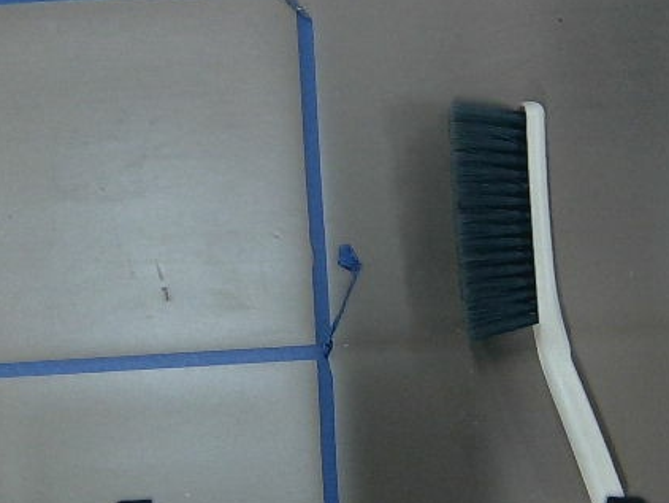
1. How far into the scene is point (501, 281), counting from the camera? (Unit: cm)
Somewhere near 45.9 centimetres.
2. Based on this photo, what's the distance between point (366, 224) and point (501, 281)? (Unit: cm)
9.3 centimetres or so.
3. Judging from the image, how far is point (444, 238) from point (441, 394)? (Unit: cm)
Roughly 10.4 centimetres.
